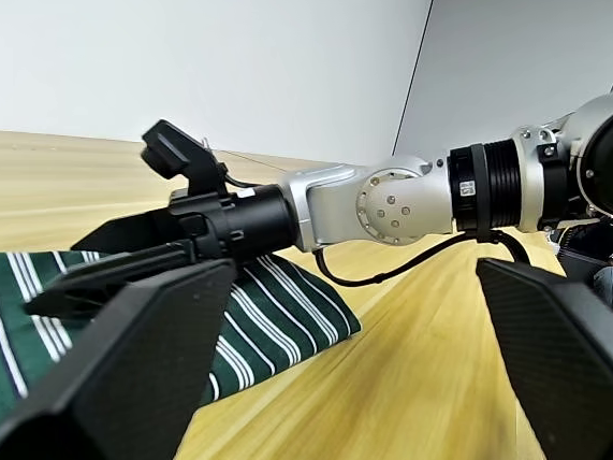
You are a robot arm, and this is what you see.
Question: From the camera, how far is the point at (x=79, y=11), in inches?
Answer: roughly 24.5 in

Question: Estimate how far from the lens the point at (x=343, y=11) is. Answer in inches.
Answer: roughly 44.5 in

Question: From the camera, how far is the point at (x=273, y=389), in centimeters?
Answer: roughly 19.7 cm

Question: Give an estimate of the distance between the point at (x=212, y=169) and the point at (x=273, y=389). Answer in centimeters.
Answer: roughly 14.1 cm

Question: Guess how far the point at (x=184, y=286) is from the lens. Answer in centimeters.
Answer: roughly 7.0 cm

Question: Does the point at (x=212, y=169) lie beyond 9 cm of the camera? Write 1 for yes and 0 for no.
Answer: 1

